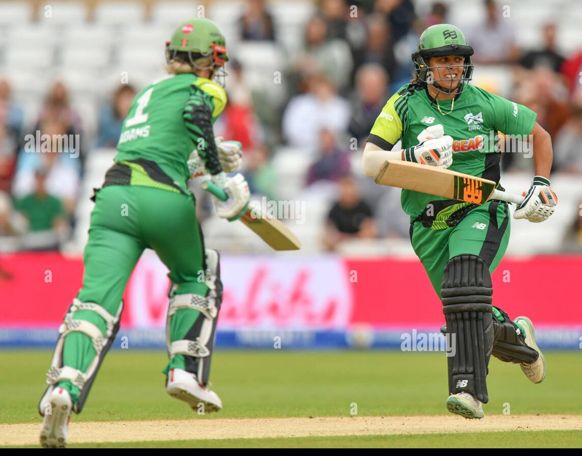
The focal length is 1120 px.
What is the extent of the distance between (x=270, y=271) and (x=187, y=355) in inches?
280

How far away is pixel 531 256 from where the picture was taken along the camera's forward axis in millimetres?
13689

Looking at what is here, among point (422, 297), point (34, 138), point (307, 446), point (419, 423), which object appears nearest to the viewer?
point (307, 446)

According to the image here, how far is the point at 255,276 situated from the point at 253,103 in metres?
3.89

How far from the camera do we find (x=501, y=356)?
745 centimetres

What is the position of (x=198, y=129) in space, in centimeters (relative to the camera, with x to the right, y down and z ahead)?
(-53, -56, 635)

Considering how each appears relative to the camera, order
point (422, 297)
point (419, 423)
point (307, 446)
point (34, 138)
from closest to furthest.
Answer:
point (307, 446)
point (419, 423)
point (422, 297)
point (34, 138)

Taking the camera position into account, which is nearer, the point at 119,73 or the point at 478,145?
the point at 478,145

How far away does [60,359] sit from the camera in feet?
19.7

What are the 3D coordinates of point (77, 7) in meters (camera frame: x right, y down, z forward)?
(-3.80, -3.92, 19.89)

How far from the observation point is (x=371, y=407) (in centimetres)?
842

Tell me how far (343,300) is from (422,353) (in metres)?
1.30

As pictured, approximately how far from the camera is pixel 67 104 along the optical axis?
54.3 ft

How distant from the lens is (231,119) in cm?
1598

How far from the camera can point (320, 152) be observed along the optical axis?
1573 centimetres

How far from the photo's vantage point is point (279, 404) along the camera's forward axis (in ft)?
28.3

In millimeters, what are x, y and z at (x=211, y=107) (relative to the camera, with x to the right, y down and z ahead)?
(-464, -701, 6530)

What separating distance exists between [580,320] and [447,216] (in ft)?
22.4

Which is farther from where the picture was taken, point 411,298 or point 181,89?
point 411,298

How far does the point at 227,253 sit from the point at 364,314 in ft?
6.10

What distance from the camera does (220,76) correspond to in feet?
23.6

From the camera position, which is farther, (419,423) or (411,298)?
(411,298)

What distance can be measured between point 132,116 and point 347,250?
7.82 m
